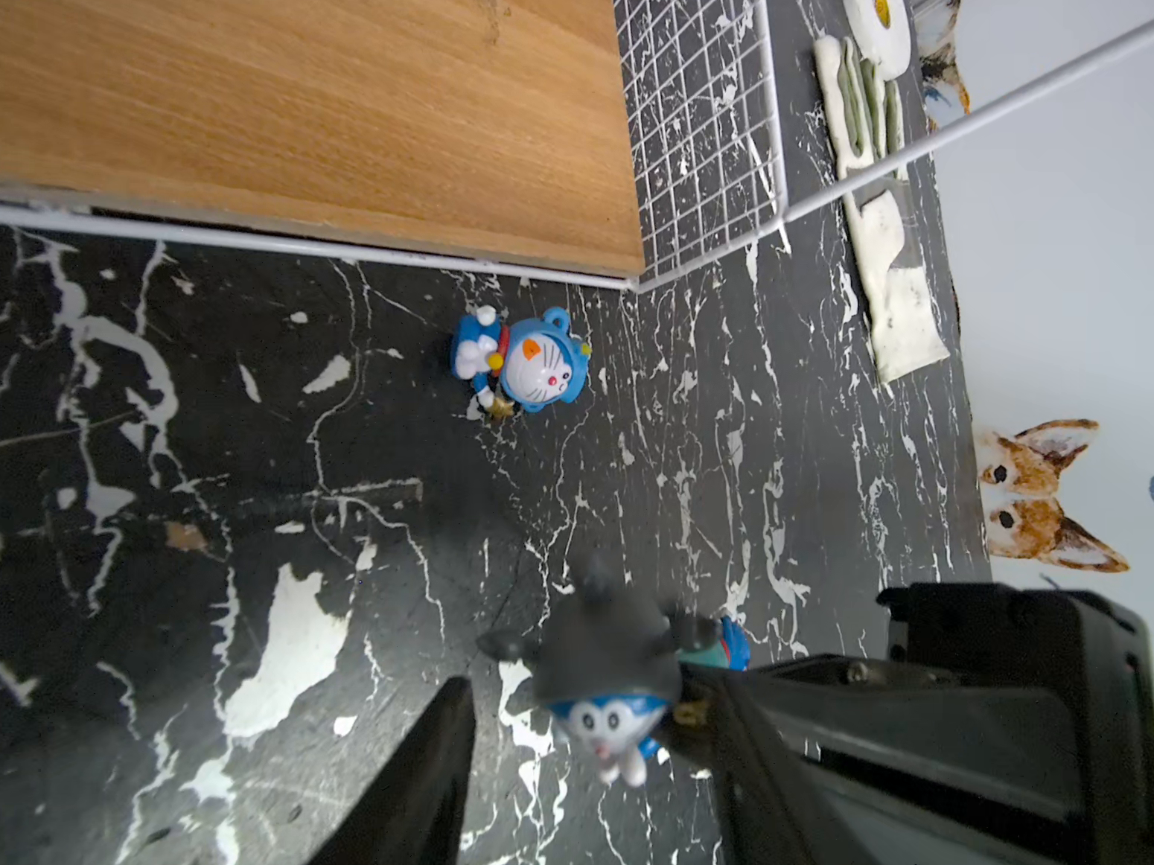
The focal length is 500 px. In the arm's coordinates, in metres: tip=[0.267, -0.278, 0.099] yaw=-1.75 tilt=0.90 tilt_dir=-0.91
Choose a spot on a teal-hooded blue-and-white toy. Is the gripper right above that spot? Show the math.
Teal-hooded blue-and-white toy: at (523, 362)
Spot straight below the gripper: (421, 620)
Gap right in the image ≈ 0.019 m
Gap up in the image ≈ 0.078 m
Image right, in the arm's axes = (cos(yaw), sin(yaw)) = (cos(-1.75), sin(-1.75)) = (-0.178, -0.984)
Image up, in the arm's axes = (-sin(yaw), cos(yaw)) = (0.984, -0.178)
Move = gap right · image right + gap up · image up = 0.019 · (-0.178, -0.984) + 0.078 · (0.984, -0.178) = (0.073, -0.033) m
Target = tip + move = (0.267, -0.278) + (0.073, -0.033) = (0.340, -0.311) m
Distance to move = √(0.073² + (-0.033)²) = 0.080 m
Lined up (within 0.02 m)? 0.080 ≥ 0.02, so no
